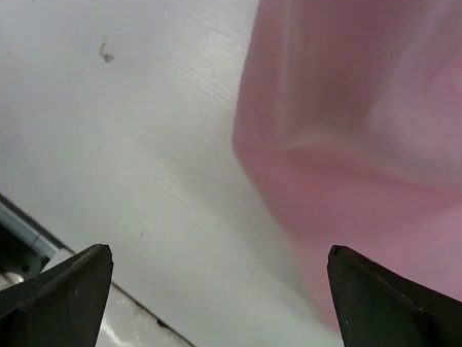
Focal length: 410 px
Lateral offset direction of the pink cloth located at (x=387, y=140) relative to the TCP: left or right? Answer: right
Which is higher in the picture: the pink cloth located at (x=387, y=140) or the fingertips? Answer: the pink cloth located at (x=387, y=140)
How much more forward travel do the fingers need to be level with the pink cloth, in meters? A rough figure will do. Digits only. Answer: 0.14
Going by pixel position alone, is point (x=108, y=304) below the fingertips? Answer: yes
